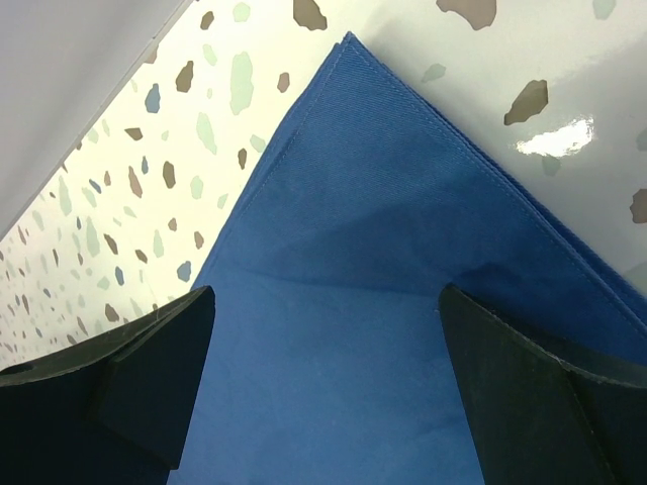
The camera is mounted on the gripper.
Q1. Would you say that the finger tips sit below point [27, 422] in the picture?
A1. No.

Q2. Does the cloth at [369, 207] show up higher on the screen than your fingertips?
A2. Yes.

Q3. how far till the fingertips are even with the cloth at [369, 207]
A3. 2.9 centimetres.

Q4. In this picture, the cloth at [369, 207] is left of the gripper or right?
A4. I'd say right.

